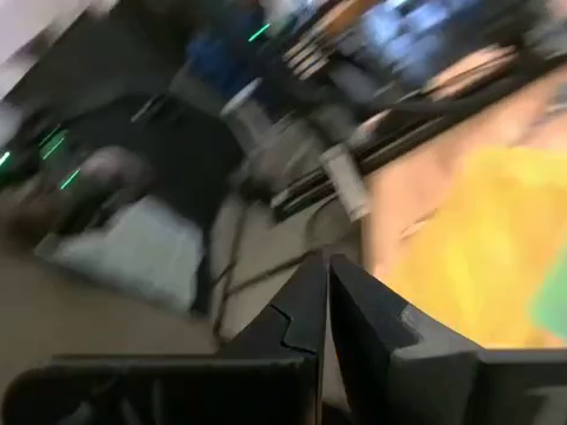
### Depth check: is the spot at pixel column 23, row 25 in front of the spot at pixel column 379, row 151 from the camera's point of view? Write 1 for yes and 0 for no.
0

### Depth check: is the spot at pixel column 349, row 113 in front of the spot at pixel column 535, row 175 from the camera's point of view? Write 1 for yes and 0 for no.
0

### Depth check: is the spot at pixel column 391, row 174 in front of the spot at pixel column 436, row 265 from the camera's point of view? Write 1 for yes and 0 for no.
0

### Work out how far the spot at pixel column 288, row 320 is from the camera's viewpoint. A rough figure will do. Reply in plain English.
Close to 3 in.

